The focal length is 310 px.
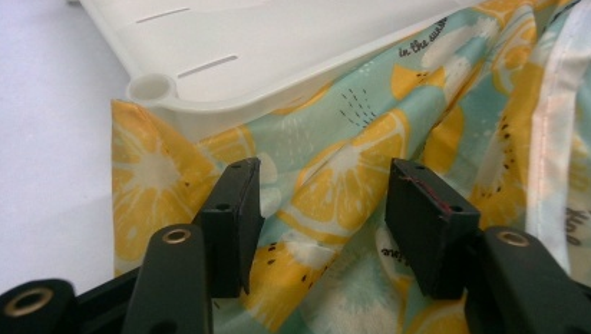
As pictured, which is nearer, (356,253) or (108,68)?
(356,253)

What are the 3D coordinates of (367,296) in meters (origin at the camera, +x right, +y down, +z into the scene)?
(0.020, 0.036, 0.087)

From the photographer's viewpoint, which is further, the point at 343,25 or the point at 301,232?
the point at 343,25

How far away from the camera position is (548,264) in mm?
54

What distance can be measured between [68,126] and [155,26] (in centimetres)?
8.7

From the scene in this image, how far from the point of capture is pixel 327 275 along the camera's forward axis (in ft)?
0.30

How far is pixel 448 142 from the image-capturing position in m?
0.11

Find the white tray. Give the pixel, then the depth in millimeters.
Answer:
[277, 43], 190 millimeters

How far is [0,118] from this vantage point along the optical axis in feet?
0.47

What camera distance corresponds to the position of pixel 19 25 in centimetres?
18.6

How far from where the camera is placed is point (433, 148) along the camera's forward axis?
0.11 m

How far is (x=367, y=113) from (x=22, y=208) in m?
0.14

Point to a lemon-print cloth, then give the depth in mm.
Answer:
(349,172), 96 mm

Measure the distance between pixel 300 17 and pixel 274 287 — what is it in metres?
0.19

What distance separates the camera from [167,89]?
0.344 ft

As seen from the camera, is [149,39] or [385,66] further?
[149,39]

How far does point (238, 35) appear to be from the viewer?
0.19 meters

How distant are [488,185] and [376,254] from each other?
0.04 m

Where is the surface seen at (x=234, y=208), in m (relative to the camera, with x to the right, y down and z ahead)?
(-0.013, 0.009, 0.064)
